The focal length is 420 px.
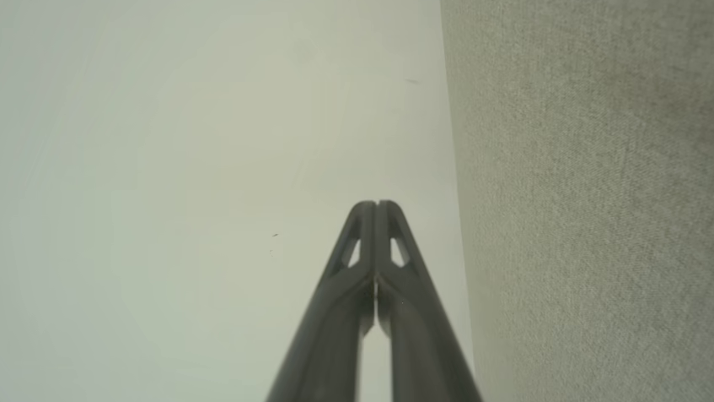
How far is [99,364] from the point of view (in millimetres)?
744

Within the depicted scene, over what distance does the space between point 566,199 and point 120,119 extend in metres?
0.51

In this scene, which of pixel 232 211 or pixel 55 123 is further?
pixel 232 211

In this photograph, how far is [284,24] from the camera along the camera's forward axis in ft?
1.50

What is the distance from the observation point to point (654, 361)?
0.15 meters

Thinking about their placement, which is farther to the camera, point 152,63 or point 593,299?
point 152,63

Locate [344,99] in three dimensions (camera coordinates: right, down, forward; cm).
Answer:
(-1.6, -12.8, 51.5)

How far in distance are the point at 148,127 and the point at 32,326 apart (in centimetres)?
39.5

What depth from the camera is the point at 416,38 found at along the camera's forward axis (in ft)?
1.56

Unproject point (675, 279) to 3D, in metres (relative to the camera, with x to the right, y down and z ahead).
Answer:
(0.105, 0.026, 0.129)

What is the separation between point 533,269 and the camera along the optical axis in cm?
24.3

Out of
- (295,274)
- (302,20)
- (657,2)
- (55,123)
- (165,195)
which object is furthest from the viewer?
(295,274)

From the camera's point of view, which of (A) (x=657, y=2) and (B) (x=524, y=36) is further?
(B) (x=524, y=36)

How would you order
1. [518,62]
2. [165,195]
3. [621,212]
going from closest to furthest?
[621,212] → [518,62] → [165,195]

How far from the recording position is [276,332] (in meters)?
0.75

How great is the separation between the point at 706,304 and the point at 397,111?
1.446ft

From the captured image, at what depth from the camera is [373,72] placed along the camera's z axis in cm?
49.7

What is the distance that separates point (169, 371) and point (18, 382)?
231 millimetres

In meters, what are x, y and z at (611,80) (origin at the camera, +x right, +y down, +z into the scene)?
(0.091, -0.043, 0.138)

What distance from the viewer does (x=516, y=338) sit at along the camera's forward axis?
293 millimetres

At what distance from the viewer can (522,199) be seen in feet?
0.78

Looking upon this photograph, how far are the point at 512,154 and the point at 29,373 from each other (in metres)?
0.85

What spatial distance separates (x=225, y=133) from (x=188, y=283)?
0.898ft
